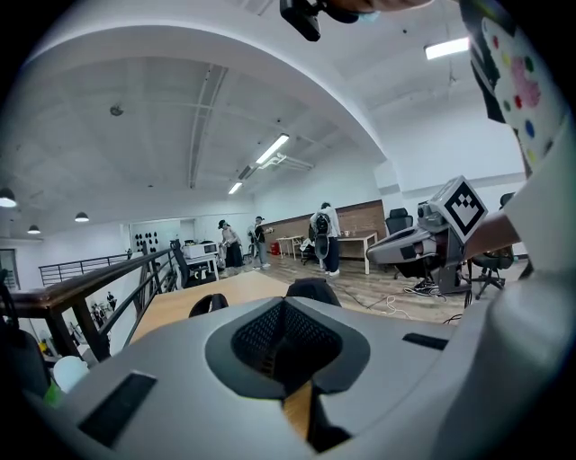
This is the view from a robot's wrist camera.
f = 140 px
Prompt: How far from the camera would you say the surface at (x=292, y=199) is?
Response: 4.87 m

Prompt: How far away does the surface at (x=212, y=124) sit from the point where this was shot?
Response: 2.28 m

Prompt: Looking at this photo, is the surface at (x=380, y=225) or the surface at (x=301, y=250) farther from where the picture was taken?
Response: the surface at (x=301, y=250)

